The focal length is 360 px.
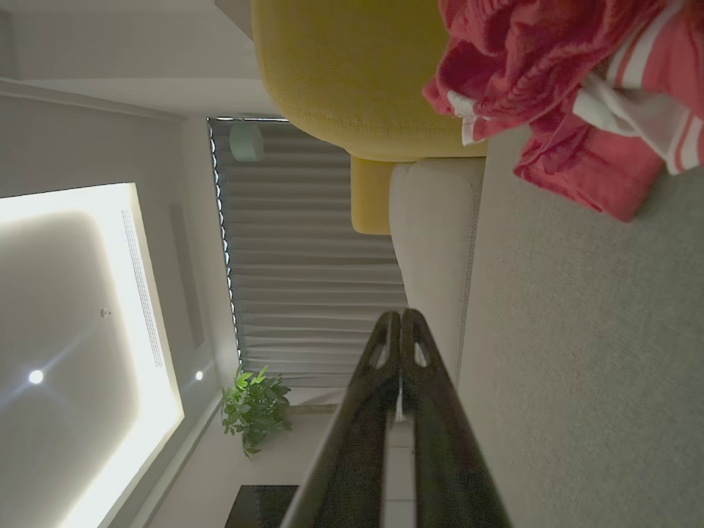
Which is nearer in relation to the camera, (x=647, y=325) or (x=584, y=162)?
(x=647, y=325)

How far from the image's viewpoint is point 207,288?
4215mm

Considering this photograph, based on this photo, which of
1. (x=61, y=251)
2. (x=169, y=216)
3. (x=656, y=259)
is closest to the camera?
(x=656, y=259)

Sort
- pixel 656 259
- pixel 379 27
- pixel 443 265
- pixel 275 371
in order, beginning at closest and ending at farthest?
pixel 656 259 → pixel 379 27 → pixel 443 265 → pixel 275 371

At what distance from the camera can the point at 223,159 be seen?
391.3cm

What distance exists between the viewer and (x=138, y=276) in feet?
10.587

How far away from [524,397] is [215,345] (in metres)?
4.560

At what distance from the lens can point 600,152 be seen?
0.551 ft

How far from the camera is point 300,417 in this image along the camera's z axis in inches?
149.62

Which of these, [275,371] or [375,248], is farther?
[275,371]

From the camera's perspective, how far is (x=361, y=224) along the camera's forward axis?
304.9cm

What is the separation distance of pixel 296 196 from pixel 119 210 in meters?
1.539

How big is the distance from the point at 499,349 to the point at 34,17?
249.3cm

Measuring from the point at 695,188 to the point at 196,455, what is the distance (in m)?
4.170

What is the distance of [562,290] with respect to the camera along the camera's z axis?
20.2 centimetres

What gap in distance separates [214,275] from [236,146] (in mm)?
1532

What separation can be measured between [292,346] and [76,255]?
230.0 cm

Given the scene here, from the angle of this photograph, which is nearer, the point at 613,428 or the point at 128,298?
the point at 613,428

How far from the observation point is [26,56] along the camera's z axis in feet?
6.118

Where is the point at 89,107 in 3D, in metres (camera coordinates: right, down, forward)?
(-1.725, -1.028, 2.631)

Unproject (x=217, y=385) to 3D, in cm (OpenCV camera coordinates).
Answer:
(-159.6, 145.4, 441.9)

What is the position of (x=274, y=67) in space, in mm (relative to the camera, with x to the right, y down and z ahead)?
(-102, -264, 521)

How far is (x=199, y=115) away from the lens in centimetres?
375.0
